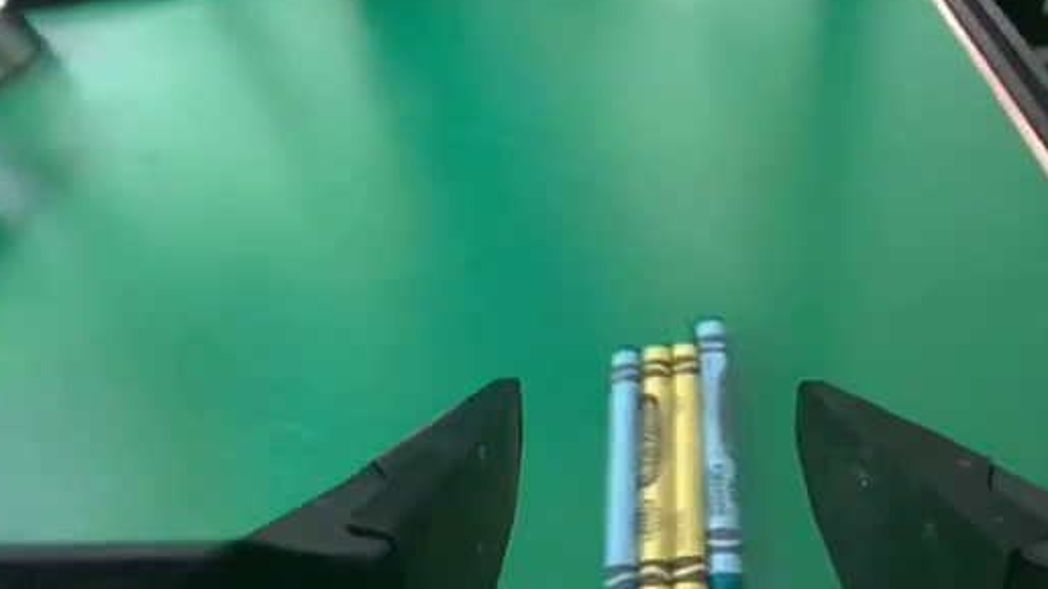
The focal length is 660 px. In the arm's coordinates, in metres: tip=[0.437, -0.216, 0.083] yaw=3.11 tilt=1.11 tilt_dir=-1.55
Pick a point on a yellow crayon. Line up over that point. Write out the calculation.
Yellow crayon: at (688, 463)
Going straight down, the gripper lands at: (676, 568)
Offset right in the image ≈ 0.005 m
Offset up in the image ≈ 0.028 m
Image right, in the arm's axes = (cos(yaw), sin(yaw)) = (cos(3.11), sin(3.11)) = (-1.000, 0.032)
Image up, in the arm's axes = (-sin(yaw), cos(yaw)) = (-0.032, -1.000)
Move = offset right * image right + offset up * image up = 0.005 * (-1.000, 0.032) + 0.028 * (-0.032, -1.000) = (-0.006, -0.028) m
Target = tip + move = (0.437, -0.216) + (-0.006, -0.028) = (0.431, -0.244) m
Distance to move = sqrt((-0.006)^2 + (-0.028)^2) = 0.029 m
Lined up before the move (within 0.02 m)? 0.029 >= 0.02, so no
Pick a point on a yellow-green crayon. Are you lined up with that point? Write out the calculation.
Yellow-green crayon: at (657, 371)
Going straight down, the gripper lands at: (676, 568)
Offset right in the image ≈ -0.002 m
Offset up in the image ≈ 0.058 m
Image right, in the arm's axes = (cos(yaw), sin(yaw)) = (cos(3.11), sin(3.11)) = (-1.000, 0.032)
Image up, in the arm's axes = (-sin(yaw), cos(yaw)) = (-0.032, -1.000)
Move = offset right * image right + offset up * image up = -0.002 * (-1.000, 0.032) + 0.058 * (-0.032, -1.000) = (0.000, -0.058) m
Target = tip + move = (0.437, -0.216) + (0.000, -0.058) = (0.437, -0.274) m
Distance to move = sqrt(0.000^2 + (-0.058)^2) = 0.058 m
Lined up (within 0.02 m)? 0.058 >= 0.02, so no
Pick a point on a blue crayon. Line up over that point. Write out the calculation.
Blue crayon: at (710, 335)
Going straight down, the gripper lands at: (676, 568)
Offset right in the image ≈ 0.016 m
Offset up in the image ≈ 0.070 m
Image right, in the arm's axes = (cos(yaw), sin(yaw)) = (cos(3.11), sin(3.11)) = (-1.000, 0.032)
Image up, in the arm's axes = (-sin(yaw), cos(yaw)) = (-0.032, -1.000)
Move = offset right * image right + offset up * image up = 0.016 * (-1.000, 0.032) + 0.070 * (-0.032, -1.000) = (-0.018, -0.069) m
Target = tip + move = (0.437, -0.216) + (-0.018, -0.069) = (0.419, -0.285) m
Distance to move = sqrt((-0.018)^2 + (-0.069)^2) = 0.071 m
Lined up before the move (within 0.02 m)? 0.071 >= 0.02, so no
